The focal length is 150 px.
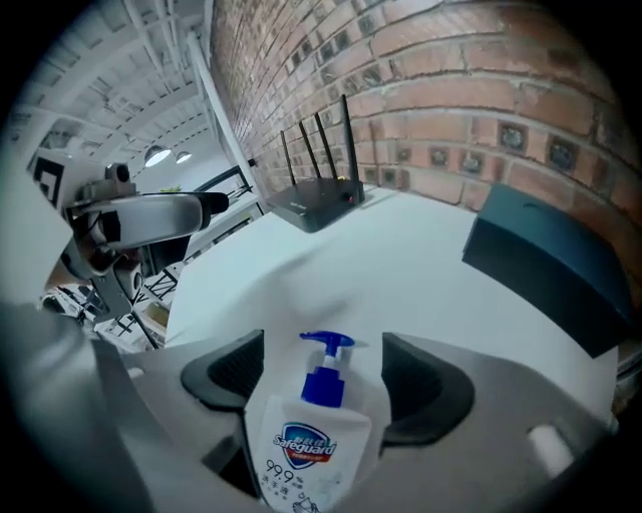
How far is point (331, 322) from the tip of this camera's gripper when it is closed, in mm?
53

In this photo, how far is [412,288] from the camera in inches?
6.04

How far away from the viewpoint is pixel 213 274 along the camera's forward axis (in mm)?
293

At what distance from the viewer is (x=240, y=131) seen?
120.0 cm

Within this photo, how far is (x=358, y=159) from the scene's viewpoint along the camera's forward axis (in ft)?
1.241

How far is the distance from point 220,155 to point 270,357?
6.479 m

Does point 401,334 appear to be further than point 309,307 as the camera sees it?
No

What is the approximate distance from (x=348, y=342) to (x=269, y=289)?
0.143 m

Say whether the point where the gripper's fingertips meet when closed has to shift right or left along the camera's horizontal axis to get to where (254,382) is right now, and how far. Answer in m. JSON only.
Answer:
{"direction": "left", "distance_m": 0.032}

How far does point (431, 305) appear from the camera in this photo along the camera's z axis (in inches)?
5.23

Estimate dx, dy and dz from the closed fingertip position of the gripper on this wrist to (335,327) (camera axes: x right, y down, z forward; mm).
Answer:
(21, 19, 42)

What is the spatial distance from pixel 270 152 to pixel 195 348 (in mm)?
1134

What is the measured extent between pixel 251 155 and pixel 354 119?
1.541 meters

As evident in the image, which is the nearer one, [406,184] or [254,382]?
[254,382]

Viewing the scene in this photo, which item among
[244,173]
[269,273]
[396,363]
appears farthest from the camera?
[244,173]

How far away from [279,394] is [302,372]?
32mm

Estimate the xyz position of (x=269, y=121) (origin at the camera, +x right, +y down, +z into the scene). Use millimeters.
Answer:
(-285, -741, 634)

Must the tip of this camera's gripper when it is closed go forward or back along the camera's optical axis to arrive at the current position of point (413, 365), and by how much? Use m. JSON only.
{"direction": "back", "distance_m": 0.053}

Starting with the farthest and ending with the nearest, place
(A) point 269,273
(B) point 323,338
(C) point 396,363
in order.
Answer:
(A) point 269,273
(B) point 323,338
(C) point 396,363

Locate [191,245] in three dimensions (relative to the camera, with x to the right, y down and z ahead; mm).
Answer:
(-645, -58, 610)

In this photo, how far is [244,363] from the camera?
64 mm

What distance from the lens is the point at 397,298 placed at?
5.96 inches

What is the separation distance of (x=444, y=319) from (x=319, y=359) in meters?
0.128

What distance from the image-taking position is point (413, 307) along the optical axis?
0.454 ft

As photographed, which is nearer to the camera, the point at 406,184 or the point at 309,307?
the point at 309,307

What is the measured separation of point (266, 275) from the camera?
0.785 feet

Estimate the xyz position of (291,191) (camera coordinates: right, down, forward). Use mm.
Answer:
(-86, -186, 402)
